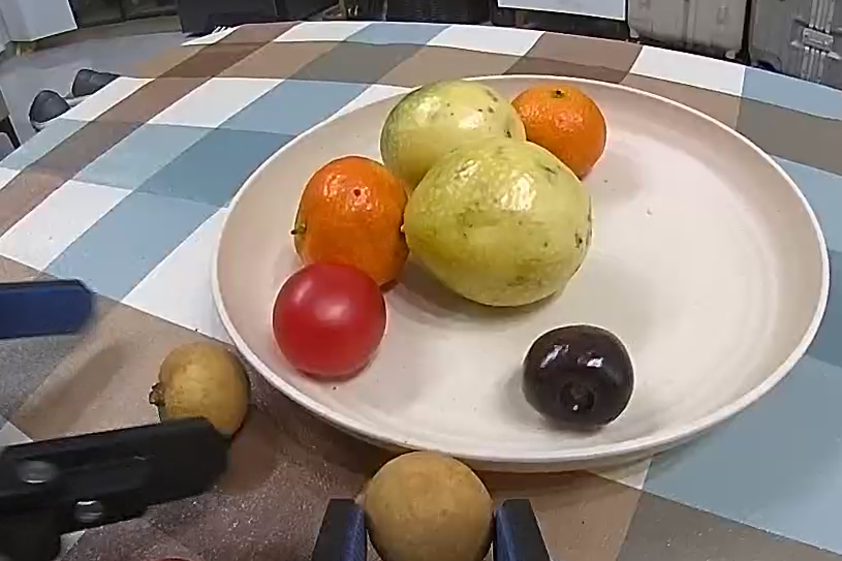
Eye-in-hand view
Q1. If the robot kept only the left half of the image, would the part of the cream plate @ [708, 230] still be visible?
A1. No.

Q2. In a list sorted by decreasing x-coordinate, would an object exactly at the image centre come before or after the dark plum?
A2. After.

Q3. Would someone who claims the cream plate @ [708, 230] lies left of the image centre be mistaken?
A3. Yes.

